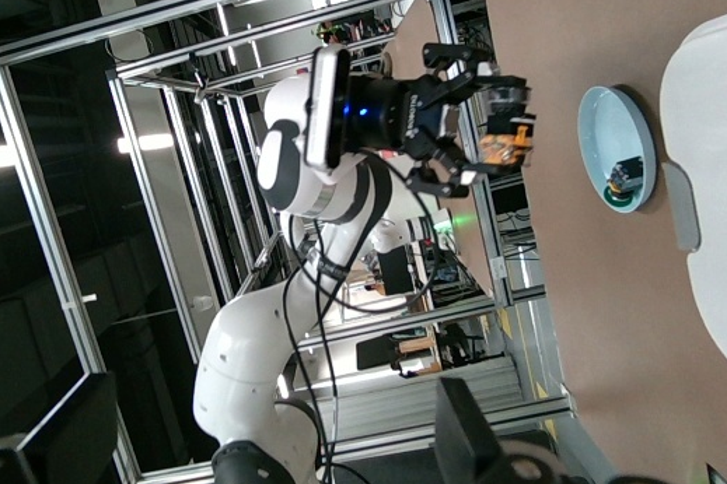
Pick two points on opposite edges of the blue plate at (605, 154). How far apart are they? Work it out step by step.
Real span ≈ 18.0 cm
Opposite edges: (599, 85), (636, 209)
Apparent span = √((636 - 599)² + (209 - 85)²) = 129 px
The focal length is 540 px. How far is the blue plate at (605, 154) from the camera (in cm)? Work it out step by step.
Distance = focal length · real span / apparent span = 540 · 18.0 / 129 = 75.3 cm
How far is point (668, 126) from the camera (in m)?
0.373
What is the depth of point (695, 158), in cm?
35.3
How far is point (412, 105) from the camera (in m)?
0.534
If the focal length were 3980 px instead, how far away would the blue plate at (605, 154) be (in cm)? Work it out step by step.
Distance = focal length · real span / apparent span = 3980 · 18.0 / 129 = 555.3 cm
